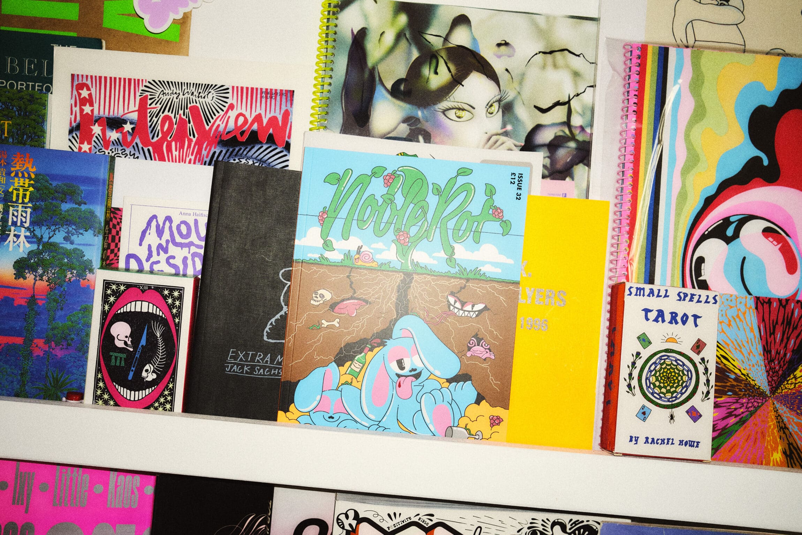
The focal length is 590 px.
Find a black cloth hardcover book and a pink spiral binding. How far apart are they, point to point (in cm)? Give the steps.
Black cloth hardcover book: pixel (244, 292), depth ~ 46.5 cm
Pink spiral binding: pixel (625, 166), depth ~ 50.2 cm
Gap across the image ~ 33.3 cm
Depth gap = 50.2 - 46.5 = 3.7 cm
Total distance = sqrt(gap across the image**2 + depth gap**2) = sqrt(33.3**2 + 3.7**2) = 33.5 cm
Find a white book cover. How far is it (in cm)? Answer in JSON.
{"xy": [178, 108], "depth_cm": 49.9}
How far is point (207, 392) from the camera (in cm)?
46.1
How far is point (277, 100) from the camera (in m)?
0.50
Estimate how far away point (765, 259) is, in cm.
49.3
